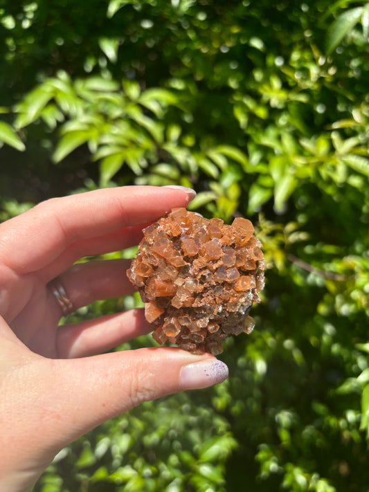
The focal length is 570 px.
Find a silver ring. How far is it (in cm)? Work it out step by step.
Position in the image: (61, 296)
Endpoints: (53, 279), (69, 313)
Apparent size = √((69 - 53)² + (313 - 279)²) = 38 px
True size ≈ 1.6 cm
Depth = focal length · true size / apparent size = 570 · 1.6 / 38 = 24.0 cm
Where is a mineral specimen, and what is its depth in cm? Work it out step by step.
Position in the image: (199, 279)
Endpoints: (193, 212), (201, 352)
Apparent size = √((201 - 193)² + (352 - 212)²) = 140 px
True size ≈ 5.1 cm
Depth = focal length · true size / apparent size = 570 · 5.1 / 140 = 20.8 cm
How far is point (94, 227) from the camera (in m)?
0.237
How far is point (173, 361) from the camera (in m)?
0.199
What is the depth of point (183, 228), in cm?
21.0
